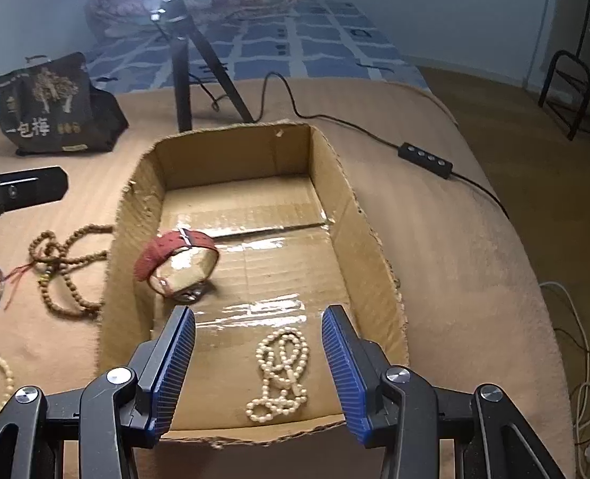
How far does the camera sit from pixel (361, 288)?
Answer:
9.0 in from the camera.
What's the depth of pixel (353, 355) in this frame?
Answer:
Pixel (353, 355) sits about 3.5 in away.
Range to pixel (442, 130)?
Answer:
16.9 in.
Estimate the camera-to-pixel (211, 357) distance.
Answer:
Approximately 8.4 in.
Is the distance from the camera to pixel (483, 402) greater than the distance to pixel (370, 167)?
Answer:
no
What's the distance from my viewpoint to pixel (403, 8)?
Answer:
Estimated at 48.5 in.
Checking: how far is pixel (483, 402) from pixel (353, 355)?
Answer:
About 1.6 in.
